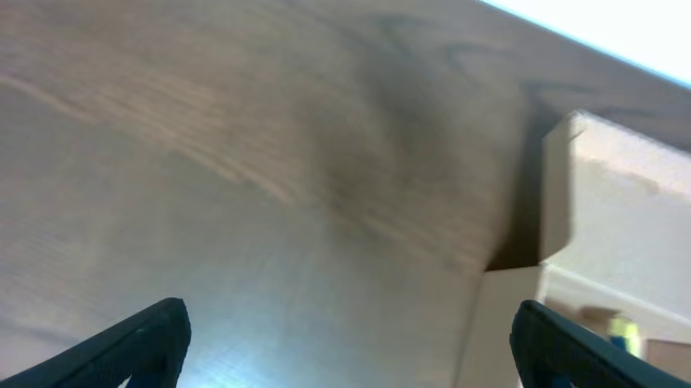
Query: For the log: distance between the spot at [411, 139] and the spot at [308, 36]?
1: 32.0 cm
2: 9.3 cm
3: 17.2 cm
4: 5.0 cm
Result: 3
Query: For the log: distance between the spot at [192, 134] and the spot at [501, 198]?
1: 17.5 cm
2: 33.8 cm
Result: 2
Query: For the log: distance between the spot at [123, 215] and the spot at [651, 38]?
1: 137.2 cm
2: 64.7 cm
3: 30.5 cm
Result: 2
Query: What's the depth to the spot at [615, 156]?
1: 58.0 cm
2: 31.8 cm
3: 17.4 cm
Result: 2
Query: Need to know the nearer one: the spot at [123, 215] or the spot at [501, 198].
1: the spot at [123, 215]
2: the spot at [501, 198]
Result: 1
